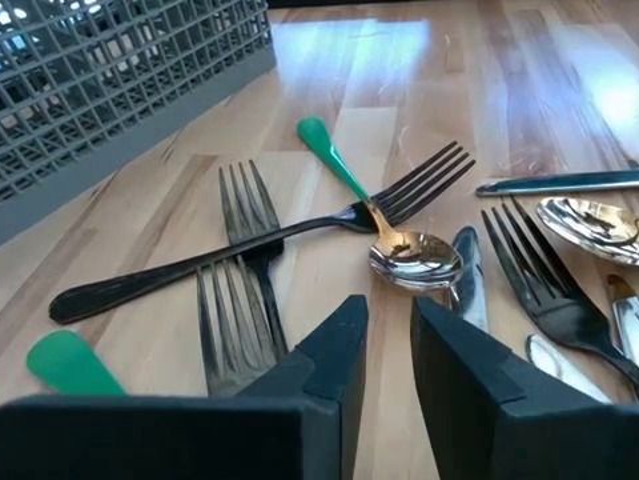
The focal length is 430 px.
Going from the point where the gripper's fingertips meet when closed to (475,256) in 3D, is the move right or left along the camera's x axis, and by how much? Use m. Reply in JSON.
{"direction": "right", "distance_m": 0.053}

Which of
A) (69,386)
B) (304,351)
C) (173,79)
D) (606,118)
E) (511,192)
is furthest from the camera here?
(173,79)

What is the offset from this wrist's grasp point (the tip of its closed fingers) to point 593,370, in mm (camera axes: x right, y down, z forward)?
(81, 27, 39)

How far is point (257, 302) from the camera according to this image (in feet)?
0.637

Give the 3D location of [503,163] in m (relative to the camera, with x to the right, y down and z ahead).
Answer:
(0.105, -0.043, 0.238)

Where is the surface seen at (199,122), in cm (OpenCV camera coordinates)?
(-8.8, -8.7, 32.6)

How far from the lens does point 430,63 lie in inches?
13.46

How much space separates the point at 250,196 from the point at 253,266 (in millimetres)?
55

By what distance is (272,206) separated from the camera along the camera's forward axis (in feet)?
0.789

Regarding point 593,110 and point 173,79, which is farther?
point 173,79

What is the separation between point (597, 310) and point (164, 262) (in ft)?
0.648

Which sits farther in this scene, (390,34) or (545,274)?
(390,34)

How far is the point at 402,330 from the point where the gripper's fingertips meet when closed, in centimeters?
6.8

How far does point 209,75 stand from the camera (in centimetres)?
33.0

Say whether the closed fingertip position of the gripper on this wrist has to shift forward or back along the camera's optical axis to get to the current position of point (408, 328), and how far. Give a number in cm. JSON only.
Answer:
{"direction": "forward", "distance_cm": 6.4}

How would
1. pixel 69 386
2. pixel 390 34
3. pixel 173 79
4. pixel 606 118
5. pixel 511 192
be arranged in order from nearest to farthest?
1. pixel 69 386
2. pixel 511 192
3. pixel 606 118
4. pixel 173 79
5. pixel 390 34

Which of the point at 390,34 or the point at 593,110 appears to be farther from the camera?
the point at 390,34

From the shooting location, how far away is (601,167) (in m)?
0.222

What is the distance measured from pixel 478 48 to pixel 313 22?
0.181 meters

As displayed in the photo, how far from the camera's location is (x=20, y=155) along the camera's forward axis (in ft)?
0.798

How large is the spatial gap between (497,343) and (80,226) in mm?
246

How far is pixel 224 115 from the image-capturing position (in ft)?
1.073

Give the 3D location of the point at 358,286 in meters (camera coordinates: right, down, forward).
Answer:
(0.018, 0.021, 0.192)

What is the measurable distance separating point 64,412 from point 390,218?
7.55 inches

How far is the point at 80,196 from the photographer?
275 millimetres

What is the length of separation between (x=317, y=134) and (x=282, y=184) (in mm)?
50

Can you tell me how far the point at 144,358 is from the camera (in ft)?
0.599
